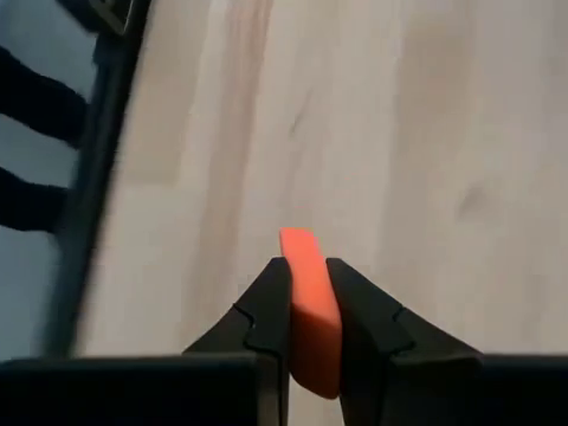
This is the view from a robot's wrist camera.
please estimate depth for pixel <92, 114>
28 cm
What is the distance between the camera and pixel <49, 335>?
25 cm
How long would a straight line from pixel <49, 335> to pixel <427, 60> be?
32 cm
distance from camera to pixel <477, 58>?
26 cm
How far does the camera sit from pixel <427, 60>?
26 cm
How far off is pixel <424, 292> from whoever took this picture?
24 cm
